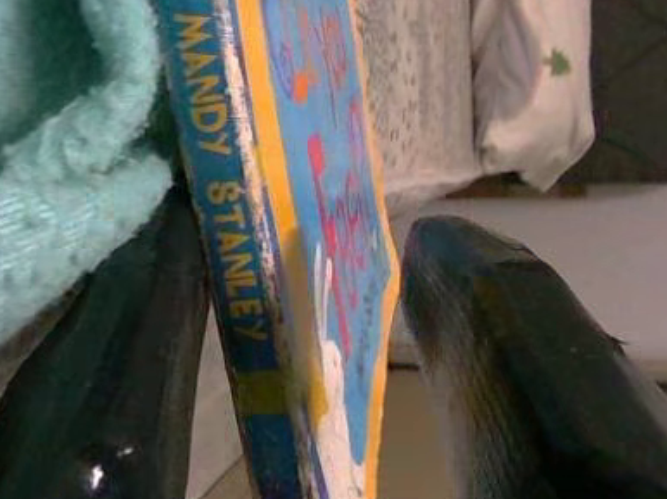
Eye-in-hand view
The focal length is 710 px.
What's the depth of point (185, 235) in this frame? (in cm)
8.3
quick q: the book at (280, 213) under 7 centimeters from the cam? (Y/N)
N.
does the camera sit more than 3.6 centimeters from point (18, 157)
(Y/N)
Y.
